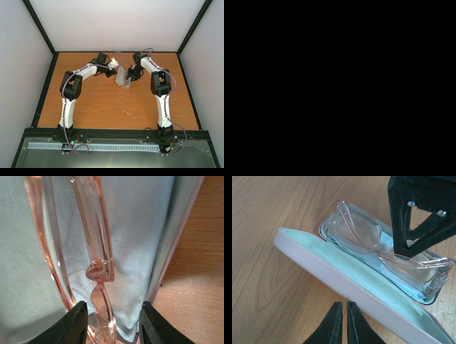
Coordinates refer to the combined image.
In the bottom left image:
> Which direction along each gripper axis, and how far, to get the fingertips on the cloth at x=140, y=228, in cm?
1.5cm to the right; 5.2cm up; 0.8cm forward.
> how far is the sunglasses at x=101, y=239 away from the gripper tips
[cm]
4.7cm.
